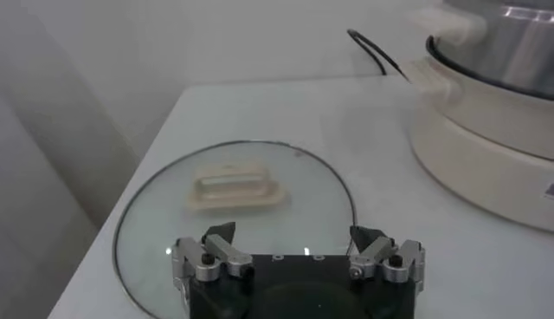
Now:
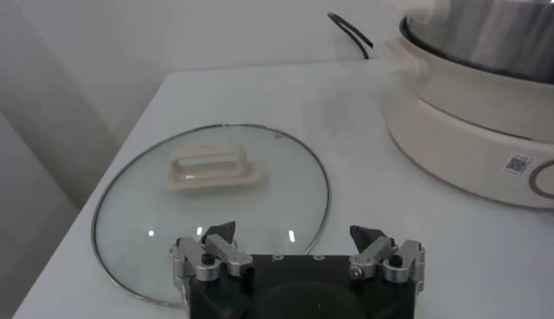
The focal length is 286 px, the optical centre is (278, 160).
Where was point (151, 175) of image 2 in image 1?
[171, 192]
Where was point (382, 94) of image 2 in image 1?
[402, 111]
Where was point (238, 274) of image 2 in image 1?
on the gripper
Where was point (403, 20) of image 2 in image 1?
[429, 39]
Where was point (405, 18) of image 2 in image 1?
[431, 38]
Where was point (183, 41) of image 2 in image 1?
[201, 56]
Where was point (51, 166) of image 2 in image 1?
[66, 176]
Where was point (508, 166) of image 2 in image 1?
[547, 191]
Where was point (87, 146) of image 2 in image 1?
[103, 158]
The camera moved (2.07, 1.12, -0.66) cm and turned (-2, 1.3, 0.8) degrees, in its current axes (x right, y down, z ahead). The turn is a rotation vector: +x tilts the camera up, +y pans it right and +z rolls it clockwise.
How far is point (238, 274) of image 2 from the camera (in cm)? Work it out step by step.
In image 1: it moves with the camera, so can't triangulate
Estimated depth ≈ 14.7 cm
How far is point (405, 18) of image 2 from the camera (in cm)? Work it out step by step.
In image 1: (431, 38)
Lens distortion: small
Without the rotation = (431, 38) rotated by (2, -1.3, -0.8) degrees = (423, 25)
Shift in x = 423 - 405 = 18 px
Pixels from centre = 423 - 278 = 145 px
Depth = (focal length · move right - pixels from centre · move ahead) / shift = (286 · 2.07 - 145 · (-0.66)) / 18 = (592.02 - (-95.7)) / 18 = 687.72 / 18 = 38.2 cm
